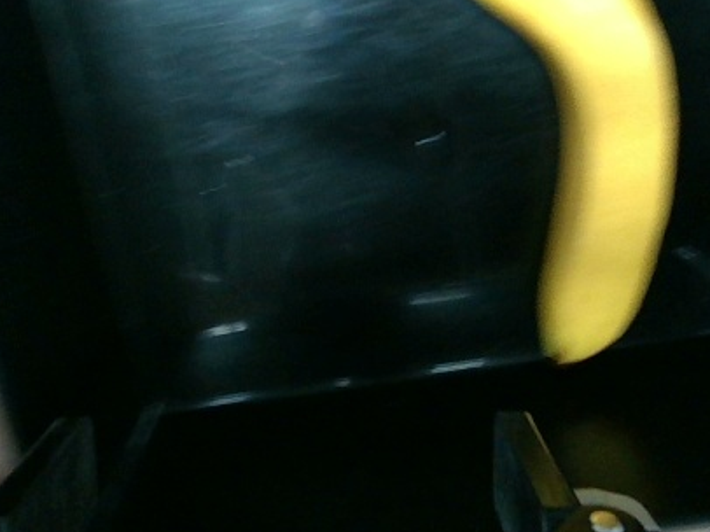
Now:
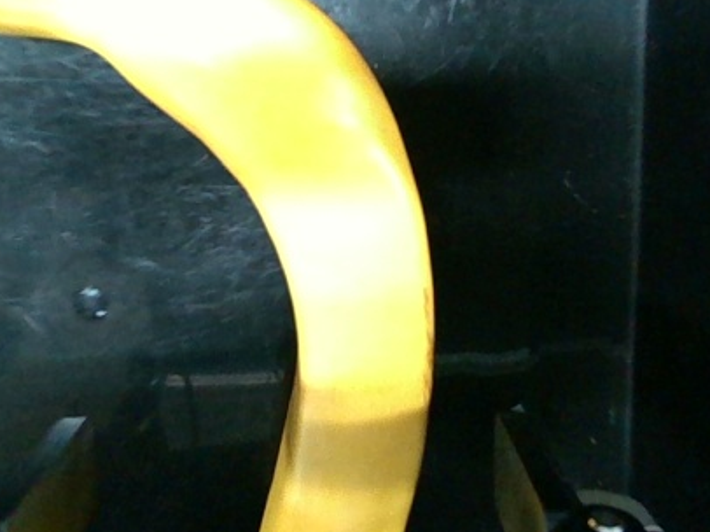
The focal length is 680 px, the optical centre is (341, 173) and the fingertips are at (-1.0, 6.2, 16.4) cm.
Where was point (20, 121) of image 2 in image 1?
[392, 33]
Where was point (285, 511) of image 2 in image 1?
[577, 252]
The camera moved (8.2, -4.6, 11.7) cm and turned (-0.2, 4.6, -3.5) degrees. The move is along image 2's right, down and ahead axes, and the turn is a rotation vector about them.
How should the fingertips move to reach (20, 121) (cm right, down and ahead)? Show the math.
In image 1: (392, 33)
Lens distortion: small
With the camera's turn undone = (392, 33) rotated by (0.2, -4.6, 3.5) degrees = (346, 33)
Disparity in x = 346 − 20 = 326 px
Pixels from centre = 346 − 341 = 5 px
Depth = (focal length × move right − pixels from centre × move ahead) / disparity = (680 × 8.2 − 5 × 11.7) / 326 = (5576 − 58.5) / 326 = 5517.5 / 326 = 16.9 cm
Right of the camera = (x − centre x) × depth / focal length = (20 − 341) × 16.9 / 680 = -8.0 cm
Down from the camera = (y − centre y) × depth / focal length = (121 − 173) × 16.9 / 680 = -1.3 cm
Offset = (right, down, depth) − fingertips = (-8.0, -1.3, 16.9) − (-1.0, 6.2, 16.4) = (-7.0, -7.5, 0.5) cm
Between the fingers? no
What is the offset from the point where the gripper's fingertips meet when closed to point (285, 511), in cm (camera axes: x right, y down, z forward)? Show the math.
In image 1: (577, 252)
Lens distortion: small
With the camera's turn undone = (577, 252) rotated by (0.2, -4.6, 3.5) degrees = (512, 260)
Disparity in y = 260 − 511 = -251 px
Pixels from centre = 260 − 173 = 87 px
Depth = (focal length × move down − pixels from centre × move ahead) / disparity = (680 × (-4.6) − 87 × 11.7) / (-251) = (-3128 − 1017.9) / (-251) = -4145.9 / (-251) = 16.5 cm
Right of the camera = (x − centre x) × depth / focal length = (285 − 341) × 16.5 / 680 = -1.4 cm
Down from the camera = (y − centre y) × depth / focal length = (511 − 173) × 16.5 / 680 = 8.2 cm
Offset = (right, down, depth) − fingertips = (-1.4, 8.2, 16.5) − (-1.0, 6.2, 16.4) = (-0.4, 2.0, 0.1) cm
Between the fingers? no
